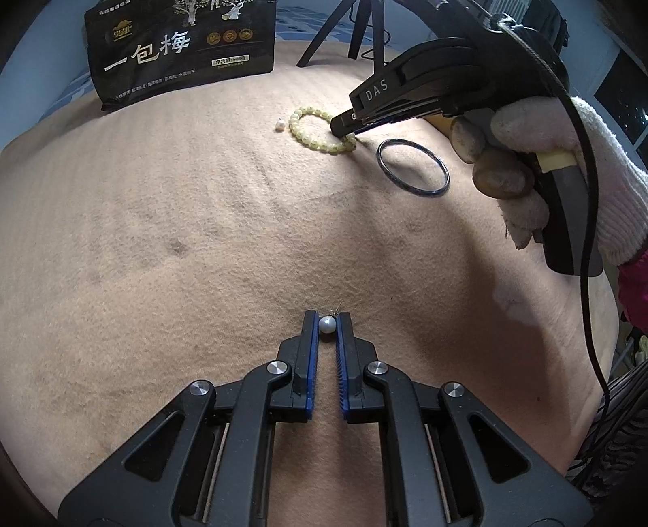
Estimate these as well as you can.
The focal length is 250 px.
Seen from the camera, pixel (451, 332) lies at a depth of 13.1 cm.
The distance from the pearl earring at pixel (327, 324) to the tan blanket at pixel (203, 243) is 8.2 cm.
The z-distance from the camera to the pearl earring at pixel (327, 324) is 11.7 cm.
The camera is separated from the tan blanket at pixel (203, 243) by 13.0 cm.
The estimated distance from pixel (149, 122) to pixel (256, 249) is 19.0 cm.
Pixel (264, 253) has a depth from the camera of 13.4 cm.
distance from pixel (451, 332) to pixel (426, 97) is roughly 13.3 cm
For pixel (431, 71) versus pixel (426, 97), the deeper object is pixel (426, 97).
